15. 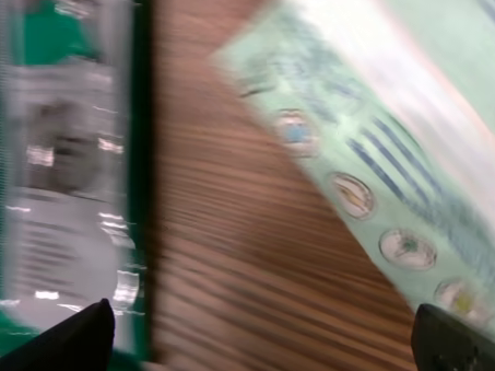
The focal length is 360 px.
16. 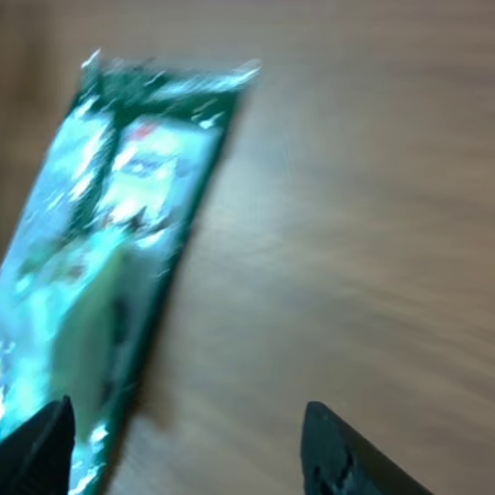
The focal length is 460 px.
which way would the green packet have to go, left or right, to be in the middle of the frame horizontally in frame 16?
Right.
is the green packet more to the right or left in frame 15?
Right.
